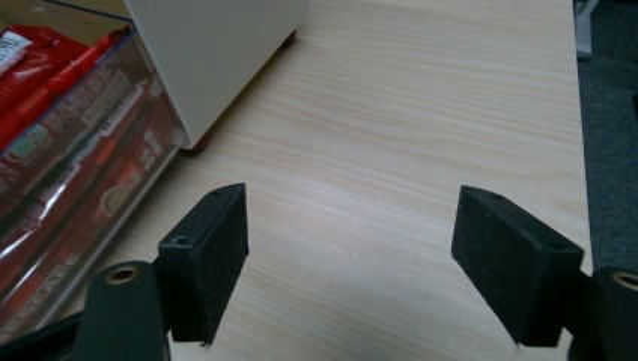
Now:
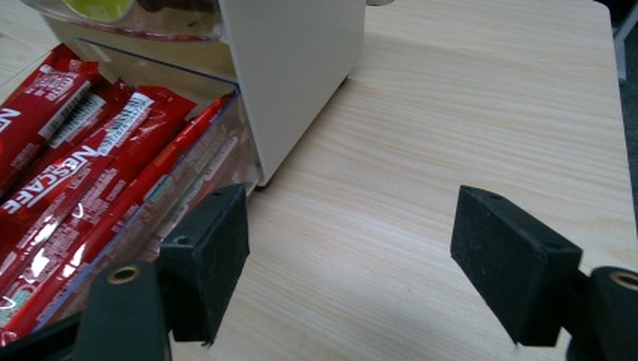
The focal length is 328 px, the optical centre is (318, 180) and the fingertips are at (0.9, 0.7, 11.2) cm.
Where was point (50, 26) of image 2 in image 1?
out of view
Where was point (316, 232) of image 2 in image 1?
[260, 200]
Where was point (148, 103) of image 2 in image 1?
[23, 44]
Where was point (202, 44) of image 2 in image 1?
out of view
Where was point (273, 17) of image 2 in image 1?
out of view
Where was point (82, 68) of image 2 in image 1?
out of view
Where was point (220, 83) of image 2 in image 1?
[112, 21]
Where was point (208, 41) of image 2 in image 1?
out of view
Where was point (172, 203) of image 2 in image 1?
[53, 161]
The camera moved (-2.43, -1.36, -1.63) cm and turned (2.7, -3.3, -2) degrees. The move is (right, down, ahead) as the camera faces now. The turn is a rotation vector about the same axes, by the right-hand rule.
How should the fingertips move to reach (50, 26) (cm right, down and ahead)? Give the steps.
Match in image 1: out of view, so can't triangulate
Depth: about 17.1 cm
Right of the camera = (x - centre x) * depth / focal length = (50 - 318) * 17.1 / 328 = -14.0 cm
Down from the camera = (y - centre y) * depth / focal length = (26 - 180) * 17.1 / 328 = -8.0 cm
From the fingertips = (right, down, depth) - fingertips = (-14.0, -8.0, 17.1) - (0.9, 0.7, 11.2) = (-14.9, -8.7, 5.9) cm
Between the fingers? no
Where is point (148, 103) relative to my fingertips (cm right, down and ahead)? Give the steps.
Match in image 1: (23, 44)
Lens distortion: small
Without the rotation = (23, 44) rotated by (-2.7, 3.3, 2) degrees = (65, 58)
Parallax in x = 65 - 148 = -83 px
Pixels from centre = 65 - 318 = -253 px
Depth = (focal length * move right - pixels from centre * move ahead) / parallax = (328 * (-2.43) - (-253) * (-1.63)) / (-83) = (-797.04 - 412.39) / (-83) = -1209.43 / (-83) = 14.6 cm
Right of the camera = (x - centre x) * depth / focal length = (148 - 318) * 14.6 / 328 = -7.6 cm
Down from the camera = (y - centre y) * depth / focal length = (103 - 180) * 14.6 / 328 = -3.4 cm
From the fingertips = (right, down, depth) - fingertips = (-7.6, -3.4, 14.6) - (0.9, 0.7, 11.2) = (-8.5, -4.1, 3.4) cm
Between the fingers? no
